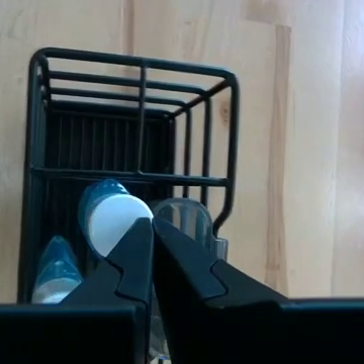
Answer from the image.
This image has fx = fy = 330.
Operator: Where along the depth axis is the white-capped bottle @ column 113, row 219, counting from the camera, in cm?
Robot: 10.4 cm
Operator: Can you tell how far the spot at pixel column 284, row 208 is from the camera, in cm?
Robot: 25.3 cm
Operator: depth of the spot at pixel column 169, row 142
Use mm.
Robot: 215 mm
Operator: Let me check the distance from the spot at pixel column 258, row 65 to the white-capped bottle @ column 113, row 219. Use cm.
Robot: 18.7 cm
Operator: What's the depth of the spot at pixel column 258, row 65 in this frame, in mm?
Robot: 246 mm
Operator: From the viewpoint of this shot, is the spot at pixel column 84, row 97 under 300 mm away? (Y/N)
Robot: Y
